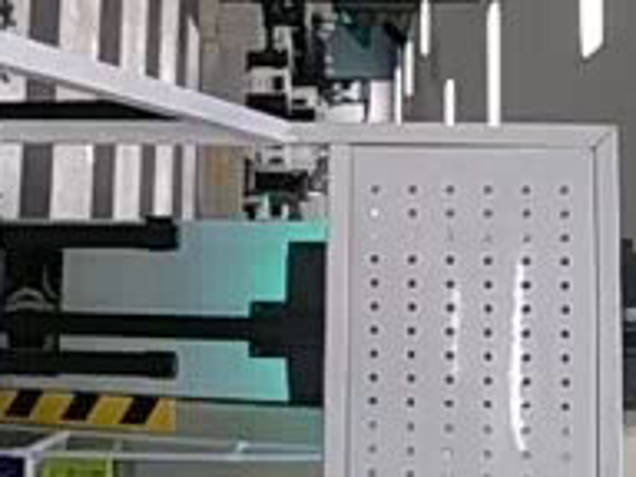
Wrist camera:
Operator: Find the depth of pixel (187, 21).
Robot: 18.6 feet
Operator: Distance, pixel (236, 110) to pixel (48, 425)?
Robot: 6.3 feet
Operator: What's the distance from my viewpoint to pixel (468, 316)?
Robot: 1.6 feet
Operator: depth of pixel (273, 190)
Robot: 23.5 feet
Operator: What's the camera's distance to pixel (236, 110)?
Robot: 1.5 feet
Operator: Depth to pixel (107, 409), please.
Robot: 6.9 feet
Operator: What's the camera's distance to pixel (256, 395)?
Robot: 7.0 feet
